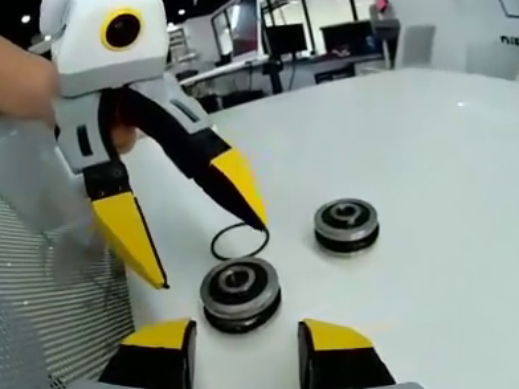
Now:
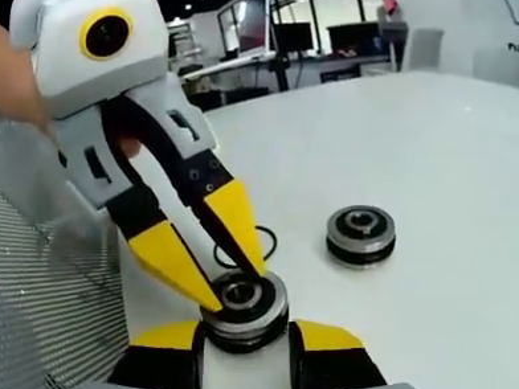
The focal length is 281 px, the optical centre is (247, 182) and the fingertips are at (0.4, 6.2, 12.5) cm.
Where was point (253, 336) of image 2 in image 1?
[248, 317]
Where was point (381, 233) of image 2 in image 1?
[365, 222]
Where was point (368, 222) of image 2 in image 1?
[352, 213]
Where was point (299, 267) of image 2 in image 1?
[290, 258]
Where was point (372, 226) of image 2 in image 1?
[356, 217]
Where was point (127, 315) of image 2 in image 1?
[135, 321]
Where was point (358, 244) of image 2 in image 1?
[343, 233]
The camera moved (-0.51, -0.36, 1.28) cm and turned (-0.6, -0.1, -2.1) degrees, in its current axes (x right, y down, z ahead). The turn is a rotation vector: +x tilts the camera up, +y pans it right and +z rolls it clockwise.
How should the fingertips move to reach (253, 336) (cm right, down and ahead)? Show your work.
Match in image 1: (248, 317)
Lens distortion: too large to triangulate
Estimated depth ≈ 10.8 cm
Right of the camera ≈ 0.3 cm
Down from the camera ≈ 6.6 cm
From the fingertips = (right, down, depth) - fingertips = (0.3, 6.6, 10.8) - (0.4, 6.2, 12.5) = (-0.1, 0.4, -1.7) cm
Would the fingertips close on that exact spot? yes
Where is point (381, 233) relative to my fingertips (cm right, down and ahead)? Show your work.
Match in image 1: (365, 222)
Lens distortion: too large to triangulate
Estimated depth ≈ 14.4 cm
Right of the camera ≈ 7.6 cm
Down from the camera ≈ 2.9 cm
From the fingertips = (right, down, depth) - fingertips = (7.6, 2.9, 14.4) - (0.4, 6.2, 12.5) = (7.2, -3.3, 1.9) cm
Would the fingertips close on that exact spot? no
